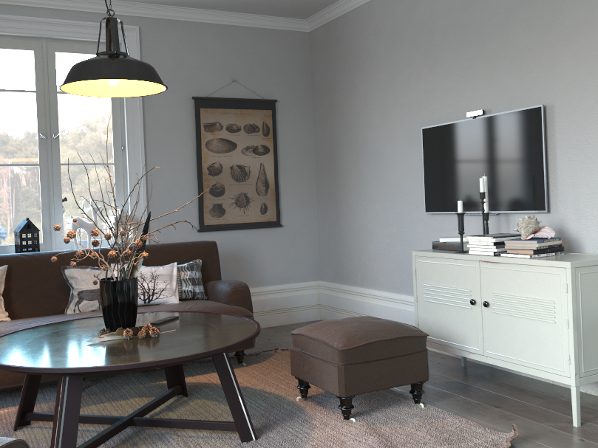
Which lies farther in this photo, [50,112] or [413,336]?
[50,112]

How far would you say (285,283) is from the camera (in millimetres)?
5905

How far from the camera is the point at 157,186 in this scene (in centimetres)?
534

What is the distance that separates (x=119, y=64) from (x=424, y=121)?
95.4 inches

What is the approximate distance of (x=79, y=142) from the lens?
509 centimetres

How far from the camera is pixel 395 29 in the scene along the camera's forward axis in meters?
4.87

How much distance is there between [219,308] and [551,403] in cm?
203

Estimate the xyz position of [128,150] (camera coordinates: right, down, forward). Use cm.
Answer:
(-137, -59, 521)

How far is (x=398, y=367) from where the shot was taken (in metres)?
3.26

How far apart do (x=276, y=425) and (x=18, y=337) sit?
1.32 meters

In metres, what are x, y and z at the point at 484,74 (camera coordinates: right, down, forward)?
(1.16, -0.94, 4.11)

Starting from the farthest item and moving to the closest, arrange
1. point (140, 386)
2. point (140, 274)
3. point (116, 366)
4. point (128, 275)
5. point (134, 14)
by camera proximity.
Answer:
point (134, 14) → point (140, 274) → point (140, 386) → point (128, 275) → point (116, 366)

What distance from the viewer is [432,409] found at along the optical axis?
10.9ft

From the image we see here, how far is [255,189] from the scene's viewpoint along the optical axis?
5713mm

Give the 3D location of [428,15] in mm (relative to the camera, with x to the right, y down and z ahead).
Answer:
(899, -1450, 4542)

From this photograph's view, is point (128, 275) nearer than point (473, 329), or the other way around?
point (128, 275)

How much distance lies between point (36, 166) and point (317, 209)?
245 centimetres

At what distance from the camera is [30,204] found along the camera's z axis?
4919 millimetres

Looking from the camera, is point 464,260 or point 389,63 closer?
point 464,260

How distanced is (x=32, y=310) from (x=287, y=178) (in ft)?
8.22

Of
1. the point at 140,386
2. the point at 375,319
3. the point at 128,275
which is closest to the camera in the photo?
the point at 128,275

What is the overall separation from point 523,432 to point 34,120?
3.98m

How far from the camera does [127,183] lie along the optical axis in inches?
207
